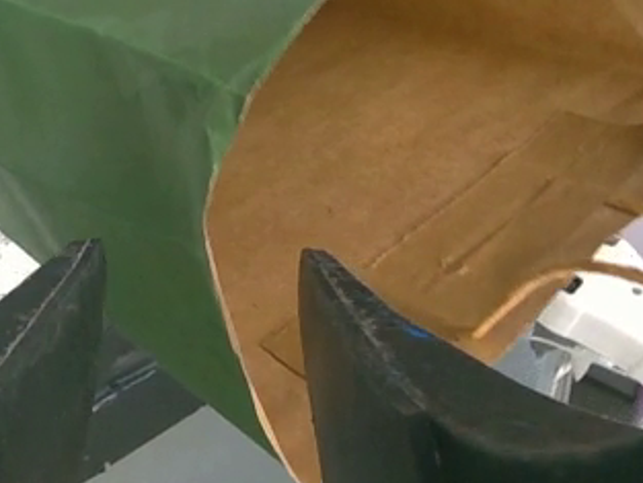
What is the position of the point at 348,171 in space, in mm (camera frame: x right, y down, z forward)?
(9, -25, 285)

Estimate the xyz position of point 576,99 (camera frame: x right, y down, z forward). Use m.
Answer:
(0.094, -0.054, 0.313)

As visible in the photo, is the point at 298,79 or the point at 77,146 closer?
the point at 77,146

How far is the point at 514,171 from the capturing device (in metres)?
0.278

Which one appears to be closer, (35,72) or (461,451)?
(461,451)

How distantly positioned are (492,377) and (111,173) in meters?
0.102

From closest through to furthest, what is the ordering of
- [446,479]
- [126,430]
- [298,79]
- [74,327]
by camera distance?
1. [446,479]
2. [74,327]
3. [298,79]
4. [126,430]

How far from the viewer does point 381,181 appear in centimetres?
27.9

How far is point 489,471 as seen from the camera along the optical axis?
0.047m

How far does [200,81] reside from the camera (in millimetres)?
123

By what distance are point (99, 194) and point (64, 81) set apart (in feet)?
0.088

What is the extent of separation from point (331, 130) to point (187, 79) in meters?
0.181

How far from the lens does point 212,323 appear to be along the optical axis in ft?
0.531

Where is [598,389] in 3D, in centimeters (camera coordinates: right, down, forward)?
(32.9, 17.4, 104.2)

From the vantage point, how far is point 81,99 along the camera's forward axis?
16.2 centimetres

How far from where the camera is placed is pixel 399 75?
32.7 centimetres

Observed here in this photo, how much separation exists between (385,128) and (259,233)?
0.070 m

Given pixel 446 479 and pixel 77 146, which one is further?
pixel 77 146

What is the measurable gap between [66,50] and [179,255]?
0.048 m

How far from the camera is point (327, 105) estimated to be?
0.315 meters

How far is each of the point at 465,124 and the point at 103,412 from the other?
0.320 m

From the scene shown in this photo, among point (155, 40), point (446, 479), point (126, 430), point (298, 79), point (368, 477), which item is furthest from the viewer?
point (126, 430)

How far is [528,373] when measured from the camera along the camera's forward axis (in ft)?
3.191
